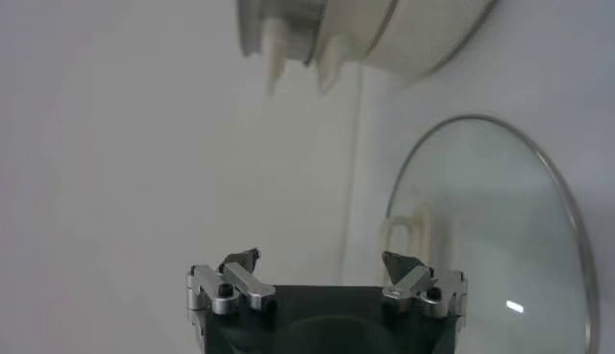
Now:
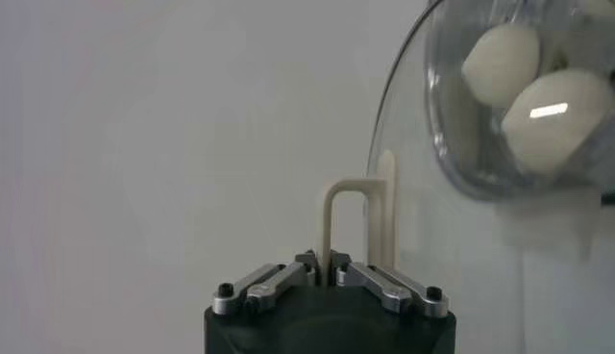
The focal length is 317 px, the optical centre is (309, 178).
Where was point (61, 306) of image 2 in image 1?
out of view
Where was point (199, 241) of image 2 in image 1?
[64, 131]
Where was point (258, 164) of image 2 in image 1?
[130, 64]
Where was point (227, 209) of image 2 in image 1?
[95, 102]
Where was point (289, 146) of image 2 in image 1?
[161, 52]
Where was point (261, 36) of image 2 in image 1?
out of view
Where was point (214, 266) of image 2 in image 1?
[78, 155]
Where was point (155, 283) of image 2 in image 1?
[12, 167]
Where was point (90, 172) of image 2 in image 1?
out of view
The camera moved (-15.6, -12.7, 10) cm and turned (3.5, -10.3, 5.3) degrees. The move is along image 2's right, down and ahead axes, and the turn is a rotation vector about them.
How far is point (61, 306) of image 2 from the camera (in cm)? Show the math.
Same point in image 1: out of view, so can't triangulate
Depth: about 57.7 cm
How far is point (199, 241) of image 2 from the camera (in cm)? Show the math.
Same point in image 1: (64, 131)
Lens distortion: small
With the camera's turn undone = (64, 131) rotated by (-3.5, 10.3, -5.3) degrees = (144, 172)
Parallax in y = 172 - 241 = -69 px
Pixels from centre = 172 - 178 = -6 px
Depth = (focal length * move down - pixels from centre * move ahead) / parallax = (317 * (-12.7) - (-6) * 10) / (-69) = (-4025.9 - (-60)) / (-69) = -3965.9 / (-69) = 57.5 cm
